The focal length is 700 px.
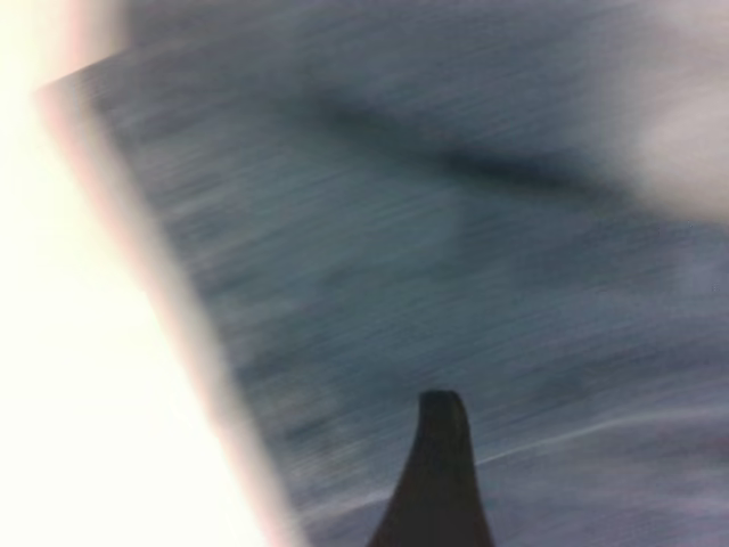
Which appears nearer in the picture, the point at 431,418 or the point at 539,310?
the point at 431,418

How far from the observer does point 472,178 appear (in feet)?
0.588

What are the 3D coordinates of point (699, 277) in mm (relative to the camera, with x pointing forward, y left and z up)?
(176, -82, 1)

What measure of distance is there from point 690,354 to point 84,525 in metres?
0.172

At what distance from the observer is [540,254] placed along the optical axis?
179mm

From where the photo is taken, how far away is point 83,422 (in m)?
0.198

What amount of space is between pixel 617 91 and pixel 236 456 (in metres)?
0.139

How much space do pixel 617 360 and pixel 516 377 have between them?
0.026 metres

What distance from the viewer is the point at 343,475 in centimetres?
19.1

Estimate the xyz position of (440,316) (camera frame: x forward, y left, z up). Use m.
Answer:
(0.184, -0.018, -0.009)

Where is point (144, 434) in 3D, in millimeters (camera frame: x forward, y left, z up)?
(197, 64, -43)

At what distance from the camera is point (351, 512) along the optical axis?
0.629ft

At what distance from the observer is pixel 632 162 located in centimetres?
17.5

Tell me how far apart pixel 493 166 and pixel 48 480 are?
0.500 ft

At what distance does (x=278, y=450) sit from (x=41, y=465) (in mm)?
69

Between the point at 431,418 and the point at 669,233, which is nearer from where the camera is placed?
the point at 431,418

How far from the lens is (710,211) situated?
17.4 centimetres

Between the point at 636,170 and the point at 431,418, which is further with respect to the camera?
the point at 636,170

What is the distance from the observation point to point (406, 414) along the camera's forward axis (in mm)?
188

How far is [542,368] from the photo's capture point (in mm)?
182

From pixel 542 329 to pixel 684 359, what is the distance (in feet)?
0.116
